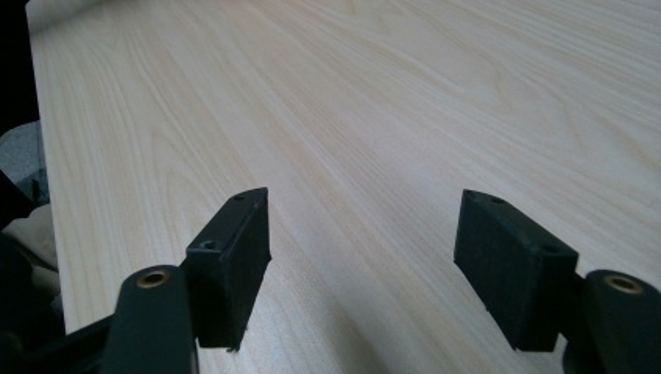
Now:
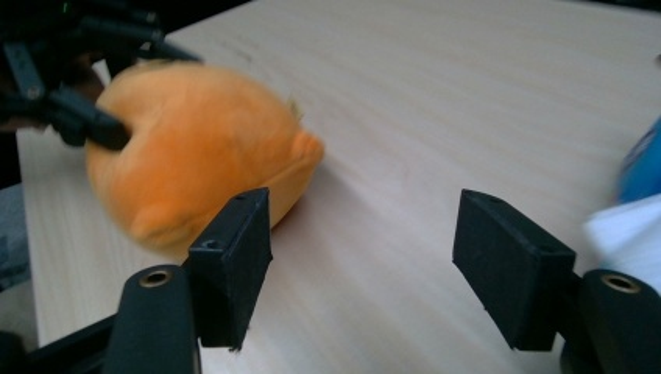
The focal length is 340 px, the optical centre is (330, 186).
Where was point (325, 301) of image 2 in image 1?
[395, 234]
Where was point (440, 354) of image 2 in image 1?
hidden
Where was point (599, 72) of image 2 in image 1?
out of view
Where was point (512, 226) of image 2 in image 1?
on the gripper
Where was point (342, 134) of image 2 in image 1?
[407, 35]
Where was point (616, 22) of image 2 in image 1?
out of view
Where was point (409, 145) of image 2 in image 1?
[498, 47]
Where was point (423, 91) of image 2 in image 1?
out of view
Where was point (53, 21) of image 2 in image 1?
out of view
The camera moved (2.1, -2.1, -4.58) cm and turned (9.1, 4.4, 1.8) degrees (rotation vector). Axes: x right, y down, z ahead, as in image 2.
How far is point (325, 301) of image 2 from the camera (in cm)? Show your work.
Same point in image 1: (395, 234)
Lens distortion: small
Corrected for the turn = (395, 234) rotated by (-9.1, -4.4, -1.8) degrees = (372, 288)
Disparity in x = 372 − 325 = 47 px
Pixels from centre = 372 − 330 = 42 px
Depth = (focal length × move right − pixels from centre × move ahead) ÷ disparity = (340 × 2.1 − 42 × (-4.58)) ÷ 47 = (714 − (-192.36)) ÷ 47 = 906.36 ÷ 47 = 19.3 cm
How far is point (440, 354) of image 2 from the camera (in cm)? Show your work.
Same point in image 1: hidden, so can't triangulate
Estimated depth ≈ 16.1 cm
